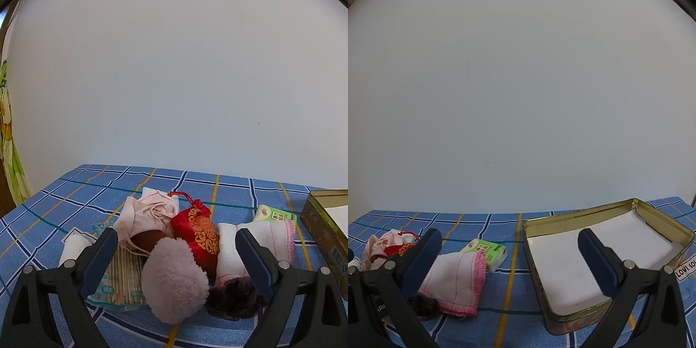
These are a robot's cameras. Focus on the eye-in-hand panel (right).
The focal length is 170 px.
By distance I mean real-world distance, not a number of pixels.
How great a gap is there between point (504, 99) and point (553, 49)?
178 mm

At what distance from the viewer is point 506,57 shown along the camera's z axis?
0.32m

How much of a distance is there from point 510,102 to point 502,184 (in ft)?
0.65

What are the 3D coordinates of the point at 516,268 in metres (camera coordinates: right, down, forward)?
(-0.006, 0.148, 0.230)

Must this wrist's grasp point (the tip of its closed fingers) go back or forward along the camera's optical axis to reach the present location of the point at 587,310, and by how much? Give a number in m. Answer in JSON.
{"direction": "back", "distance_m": 0.019}

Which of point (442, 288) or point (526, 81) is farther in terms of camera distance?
point (526, 81)

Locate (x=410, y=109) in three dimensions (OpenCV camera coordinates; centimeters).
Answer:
(-30.8, -18.8, 35.7)

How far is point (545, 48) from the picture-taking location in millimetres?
304

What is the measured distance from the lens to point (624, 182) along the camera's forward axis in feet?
1.25

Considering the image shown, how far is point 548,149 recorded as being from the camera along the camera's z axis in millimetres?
373

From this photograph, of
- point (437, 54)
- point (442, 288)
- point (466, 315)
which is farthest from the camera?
point (437, 54)

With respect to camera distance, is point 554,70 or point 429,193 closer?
point 554,70

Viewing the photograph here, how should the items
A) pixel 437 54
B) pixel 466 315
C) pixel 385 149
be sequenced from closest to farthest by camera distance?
pixel 466 315, pixel 437 54, pixel 385 149

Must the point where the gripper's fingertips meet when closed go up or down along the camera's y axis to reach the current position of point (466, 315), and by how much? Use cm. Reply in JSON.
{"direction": "down", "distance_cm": 12.3}

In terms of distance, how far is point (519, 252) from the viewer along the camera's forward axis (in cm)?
27.0

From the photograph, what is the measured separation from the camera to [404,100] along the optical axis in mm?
349

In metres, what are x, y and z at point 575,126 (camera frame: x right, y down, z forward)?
(0.124, -0.109, 0.356)

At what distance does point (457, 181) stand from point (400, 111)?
0.917ft

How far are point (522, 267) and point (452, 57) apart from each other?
490 millimetres

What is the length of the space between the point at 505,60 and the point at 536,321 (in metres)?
0.48

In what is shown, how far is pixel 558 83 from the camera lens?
0.33 meters

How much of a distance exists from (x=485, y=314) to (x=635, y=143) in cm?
47.6

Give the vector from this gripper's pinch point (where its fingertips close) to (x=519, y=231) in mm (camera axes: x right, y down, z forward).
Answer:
(5, 78, 207)

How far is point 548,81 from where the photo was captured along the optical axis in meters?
0.33

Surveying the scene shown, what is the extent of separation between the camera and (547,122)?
1.172 feet

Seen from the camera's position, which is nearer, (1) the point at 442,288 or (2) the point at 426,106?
(1) the point at 442,288

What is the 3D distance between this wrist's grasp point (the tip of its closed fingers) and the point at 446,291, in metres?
0.14
